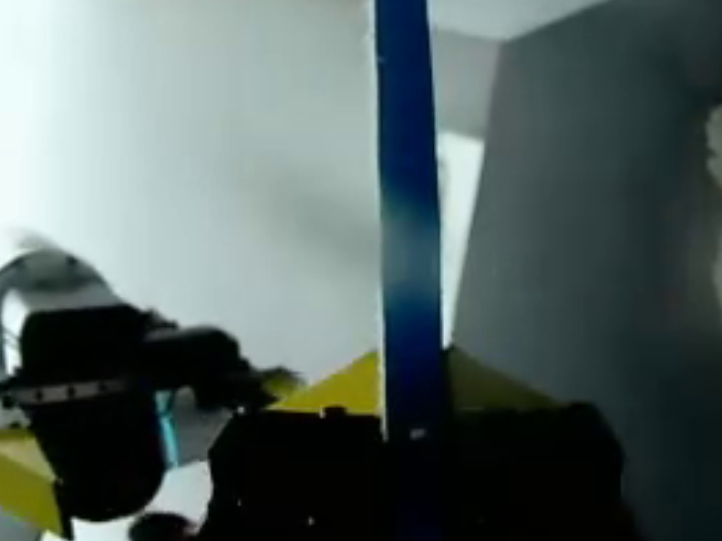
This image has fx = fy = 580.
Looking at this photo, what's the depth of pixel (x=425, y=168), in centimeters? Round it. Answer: Roughly 8 centimeters
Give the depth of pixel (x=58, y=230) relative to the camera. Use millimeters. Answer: Roughly 1453 millimeters
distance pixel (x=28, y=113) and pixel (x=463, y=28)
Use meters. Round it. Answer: Roughly 1.31 meters
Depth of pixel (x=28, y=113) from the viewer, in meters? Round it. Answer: Roughly 1.37 meters
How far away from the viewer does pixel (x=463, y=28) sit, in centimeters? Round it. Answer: Roughly 58 centimeters
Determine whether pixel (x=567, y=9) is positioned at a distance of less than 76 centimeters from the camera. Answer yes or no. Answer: Yes
